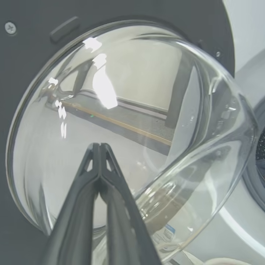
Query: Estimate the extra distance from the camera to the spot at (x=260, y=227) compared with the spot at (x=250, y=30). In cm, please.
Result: 9.9 cm
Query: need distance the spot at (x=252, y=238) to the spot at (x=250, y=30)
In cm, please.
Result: 42.6 cm
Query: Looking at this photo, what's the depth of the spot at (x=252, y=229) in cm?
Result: 43.3 cm
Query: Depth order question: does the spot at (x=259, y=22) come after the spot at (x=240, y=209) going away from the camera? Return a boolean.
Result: False
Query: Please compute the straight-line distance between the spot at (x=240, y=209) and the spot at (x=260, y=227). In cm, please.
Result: 5.2 cm
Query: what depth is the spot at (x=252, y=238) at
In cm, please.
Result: 43.0 cm
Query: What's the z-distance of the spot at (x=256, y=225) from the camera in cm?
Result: 42.8 cm
